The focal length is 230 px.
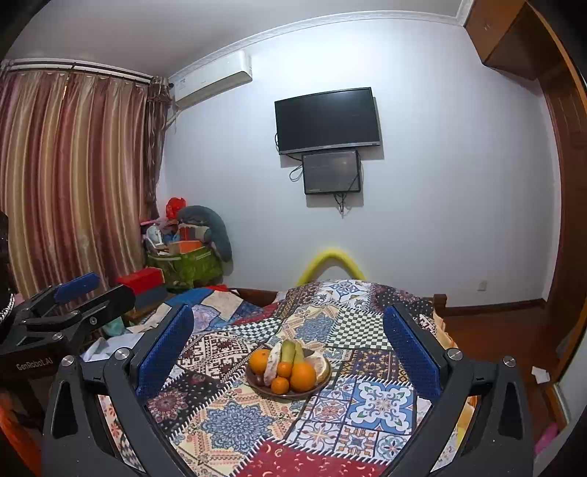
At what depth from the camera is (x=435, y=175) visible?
126.2 centimetres

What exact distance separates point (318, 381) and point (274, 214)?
1.455 m

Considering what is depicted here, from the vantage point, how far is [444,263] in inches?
53.61

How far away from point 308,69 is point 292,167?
84.1 cm

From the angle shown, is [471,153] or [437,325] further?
[471,153]

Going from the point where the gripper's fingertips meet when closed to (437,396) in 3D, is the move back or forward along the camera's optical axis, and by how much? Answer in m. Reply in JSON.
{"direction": "back", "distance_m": 0.075}

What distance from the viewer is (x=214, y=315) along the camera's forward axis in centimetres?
108.6

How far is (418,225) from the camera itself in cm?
138.5

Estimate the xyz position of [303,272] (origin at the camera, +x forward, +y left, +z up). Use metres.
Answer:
(1.776, -0.132, -0.224)

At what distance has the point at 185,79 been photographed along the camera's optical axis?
166.0cm

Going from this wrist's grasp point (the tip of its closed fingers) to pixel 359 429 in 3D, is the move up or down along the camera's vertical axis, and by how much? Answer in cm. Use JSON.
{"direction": "down", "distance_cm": 28.3}

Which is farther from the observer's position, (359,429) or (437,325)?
(437,325)

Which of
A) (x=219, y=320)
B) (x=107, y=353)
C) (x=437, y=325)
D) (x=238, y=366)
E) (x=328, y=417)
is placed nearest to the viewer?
(x=328, y=417)

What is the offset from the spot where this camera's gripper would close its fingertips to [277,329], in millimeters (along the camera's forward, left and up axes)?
(550, 29, -233)

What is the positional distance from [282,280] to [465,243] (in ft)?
4.868

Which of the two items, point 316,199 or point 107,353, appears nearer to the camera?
point 107,353

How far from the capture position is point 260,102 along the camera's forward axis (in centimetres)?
159.1

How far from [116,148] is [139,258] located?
3.398 ft

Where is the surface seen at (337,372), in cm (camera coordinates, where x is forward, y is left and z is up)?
(44.5, -11.5, -29.0)

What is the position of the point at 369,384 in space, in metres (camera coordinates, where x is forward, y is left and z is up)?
(0.387, -0.174, -0.295)

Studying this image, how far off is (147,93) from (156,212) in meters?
1.341

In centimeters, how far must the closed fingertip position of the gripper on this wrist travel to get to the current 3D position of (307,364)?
35.3

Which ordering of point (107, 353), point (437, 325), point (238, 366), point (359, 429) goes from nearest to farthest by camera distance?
point (359, 429), point (238, 366), point (437, 325), point (107, 353)

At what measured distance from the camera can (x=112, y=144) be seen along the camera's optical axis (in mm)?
1432

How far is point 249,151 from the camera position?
5.647ft

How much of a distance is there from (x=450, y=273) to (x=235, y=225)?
1.781 meters

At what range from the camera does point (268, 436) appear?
28.3 centimetres
